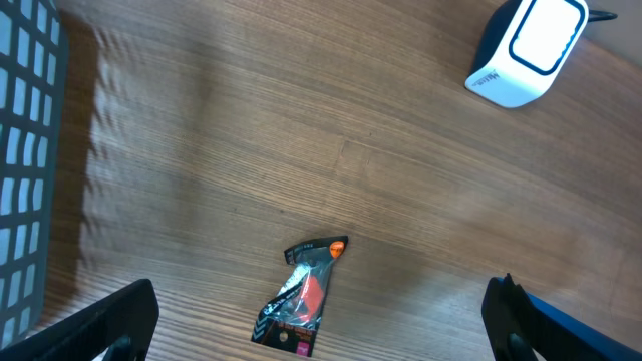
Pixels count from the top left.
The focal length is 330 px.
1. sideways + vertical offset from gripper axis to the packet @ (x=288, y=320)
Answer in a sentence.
You'd move 1.4 in left and 8.7 in down.
